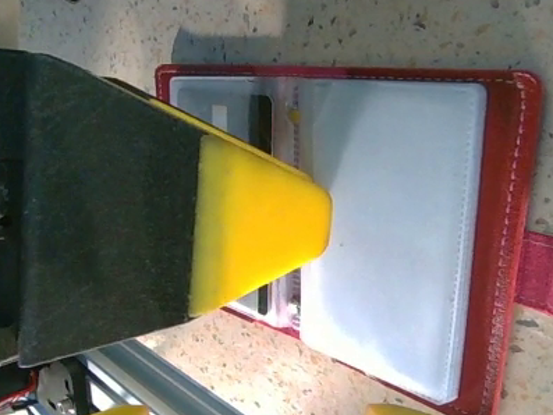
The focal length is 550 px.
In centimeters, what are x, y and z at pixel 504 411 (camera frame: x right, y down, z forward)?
(6.8, 6.1, 16.3)

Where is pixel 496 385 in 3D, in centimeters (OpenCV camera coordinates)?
(6.4, 5.2, 16.0)

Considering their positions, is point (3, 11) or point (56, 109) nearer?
point (56, 109)

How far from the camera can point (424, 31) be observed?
0.512ft

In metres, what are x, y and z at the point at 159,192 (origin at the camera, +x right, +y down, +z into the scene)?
(-0.022, -0.003, 0.102)

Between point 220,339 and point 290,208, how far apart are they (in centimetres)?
14.7

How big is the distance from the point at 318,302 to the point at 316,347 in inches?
0.72

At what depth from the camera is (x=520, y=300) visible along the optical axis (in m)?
0.151

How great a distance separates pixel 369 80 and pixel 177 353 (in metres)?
0.187

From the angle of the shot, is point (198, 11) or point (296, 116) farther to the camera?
point (198, 11)

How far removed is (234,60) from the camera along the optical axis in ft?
0.688

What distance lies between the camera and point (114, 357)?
356 mm

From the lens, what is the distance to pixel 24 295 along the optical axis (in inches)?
3.98

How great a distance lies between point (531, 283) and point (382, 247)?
0.139ft

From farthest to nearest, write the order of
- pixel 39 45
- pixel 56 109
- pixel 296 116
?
pixel 39 45, pixel 296 116, pixel 56 109

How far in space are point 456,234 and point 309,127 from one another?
0.192ft

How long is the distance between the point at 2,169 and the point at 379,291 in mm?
116

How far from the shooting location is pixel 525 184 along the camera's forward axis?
0.143 metres

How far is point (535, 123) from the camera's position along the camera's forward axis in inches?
5.44

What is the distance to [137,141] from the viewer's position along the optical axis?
100mm

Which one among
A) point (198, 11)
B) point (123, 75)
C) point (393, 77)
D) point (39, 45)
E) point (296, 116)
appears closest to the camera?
point (393, 77)

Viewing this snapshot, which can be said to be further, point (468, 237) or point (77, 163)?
point (468, 237)

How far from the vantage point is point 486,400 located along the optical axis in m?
0.162
